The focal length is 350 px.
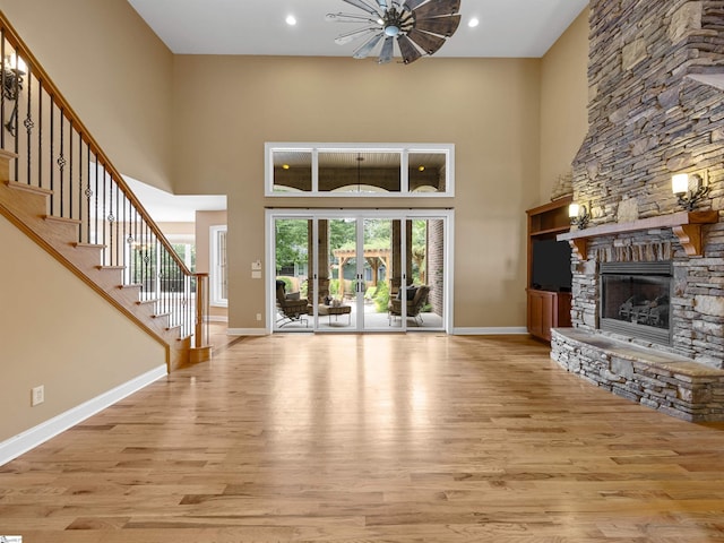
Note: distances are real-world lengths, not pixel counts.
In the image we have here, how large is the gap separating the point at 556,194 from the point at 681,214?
324cm

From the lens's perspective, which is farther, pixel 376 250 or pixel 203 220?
pixel 203 220

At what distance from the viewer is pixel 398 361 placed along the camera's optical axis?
4922 mm

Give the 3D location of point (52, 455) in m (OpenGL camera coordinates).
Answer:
(-2.17, -1.29, -2.48)

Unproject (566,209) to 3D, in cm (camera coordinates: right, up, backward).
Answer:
(360, 109, -623)

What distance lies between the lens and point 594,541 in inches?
67.9

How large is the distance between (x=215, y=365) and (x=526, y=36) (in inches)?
296

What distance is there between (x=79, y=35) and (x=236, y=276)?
4147 mm

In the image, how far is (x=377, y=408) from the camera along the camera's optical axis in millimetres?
3283

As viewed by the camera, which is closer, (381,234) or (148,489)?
(148,489)

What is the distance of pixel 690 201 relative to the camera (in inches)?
131

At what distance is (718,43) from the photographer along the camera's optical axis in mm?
3428

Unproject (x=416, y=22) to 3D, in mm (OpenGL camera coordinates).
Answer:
(615, 2797, -3961)

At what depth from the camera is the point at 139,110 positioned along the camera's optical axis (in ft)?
19.2

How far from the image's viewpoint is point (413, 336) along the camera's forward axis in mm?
6707

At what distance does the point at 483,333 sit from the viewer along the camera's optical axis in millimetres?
7016

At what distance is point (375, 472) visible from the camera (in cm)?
228

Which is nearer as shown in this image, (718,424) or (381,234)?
(718,424)

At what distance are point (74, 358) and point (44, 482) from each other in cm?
113

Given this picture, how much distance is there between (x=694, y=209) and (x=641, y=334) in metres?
1.47

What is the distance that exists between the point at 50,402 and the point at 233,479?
5.71 ft

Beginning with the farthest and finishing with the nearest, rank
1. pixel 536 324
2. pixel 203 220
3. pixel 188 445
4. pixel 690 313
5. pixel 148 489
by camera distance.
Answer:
pixel 203 220 → pixel 536 324 → pixel 690 313 → pixel 188 445 → pixel 148 489

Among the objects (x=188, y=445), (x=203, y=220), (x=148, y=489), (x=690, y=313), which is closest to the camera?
(x=148, y=489)
